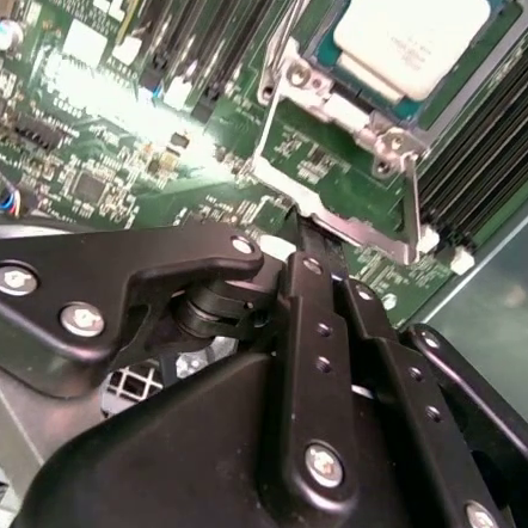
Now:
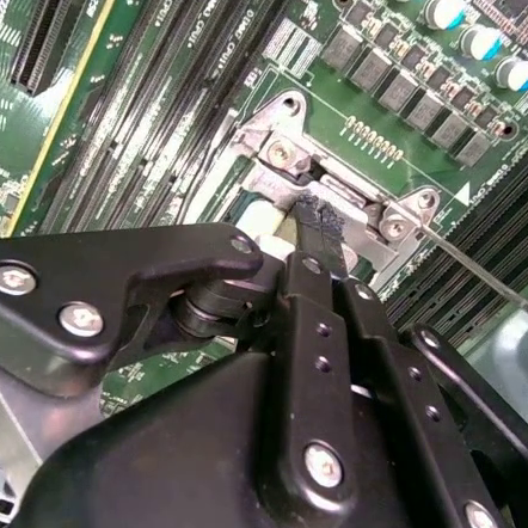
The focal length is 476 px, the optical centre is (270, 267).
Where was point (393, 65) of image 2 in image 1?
out of view
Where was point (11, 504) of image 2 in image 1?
hidden
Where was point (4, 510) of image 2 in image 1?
hidden
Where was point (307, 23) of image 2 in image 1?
out of view
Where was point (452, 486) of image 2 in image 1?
on the gripper
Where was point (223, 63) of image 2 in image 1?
out of view
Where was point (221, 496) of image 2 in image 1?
on the gripper
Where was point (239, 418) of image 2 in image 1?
on the gripper
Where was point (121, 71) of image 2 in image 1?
out of view
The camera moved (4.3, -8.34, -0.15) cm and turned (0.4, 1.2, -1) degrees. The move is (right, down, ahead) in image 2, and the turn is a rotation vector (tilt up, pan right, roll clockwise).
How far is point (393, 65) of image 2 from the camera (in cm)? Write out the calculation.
Same point in image 1: out of view, so can't triangulate
Depth ≈ 13.4 cm
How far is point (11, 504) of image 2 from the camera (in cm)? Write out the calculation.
Same point in image 1: hidden, so can't triangulate
Depth ≈ 25.2 cm
